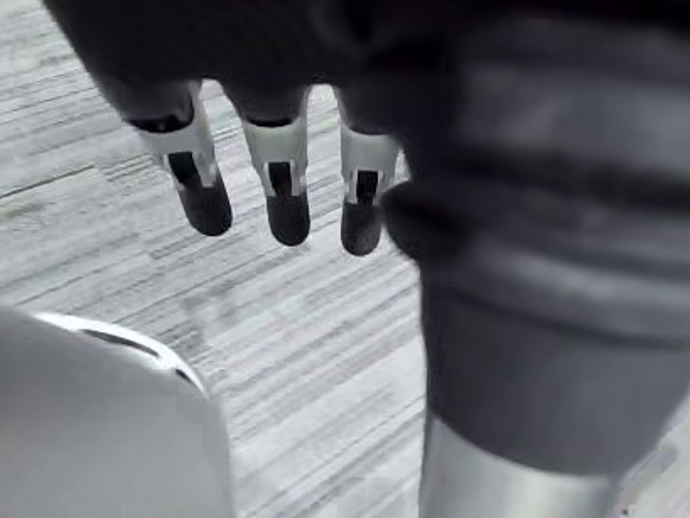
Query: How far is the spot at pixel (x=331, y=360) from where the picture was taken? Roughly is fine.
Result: 61 cm
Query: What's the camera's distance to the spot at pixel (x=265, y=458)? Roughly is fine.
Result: 54 cm
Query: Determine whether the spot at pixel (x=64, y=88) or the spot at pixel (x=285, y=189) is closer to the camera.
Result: the spot at pixel (x=285, y=189)
